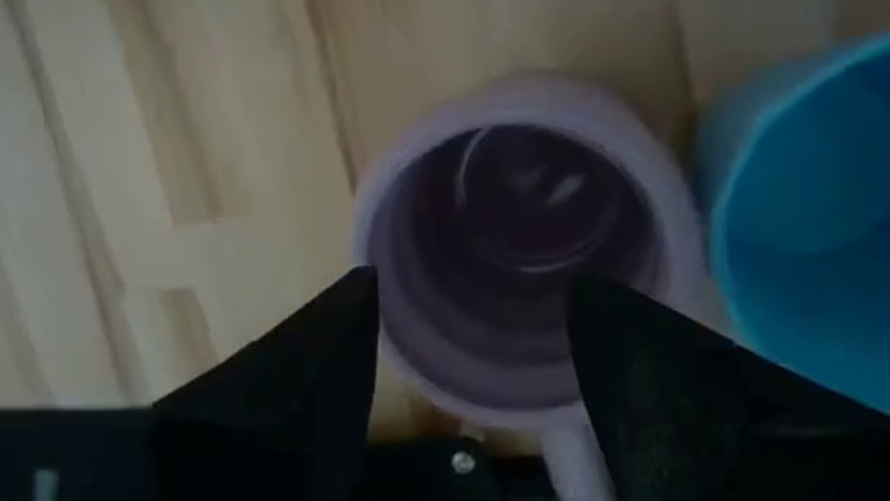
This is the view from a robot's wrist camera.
Prompt: What left-right shift would put the TCP in line with the blue mug? Round it.
Response: Right by 14 centimeters.

Prompt: How much more must the gripper move forward for its fingers to be level with the blue mug? Round it.
Response: 11 centimeters.

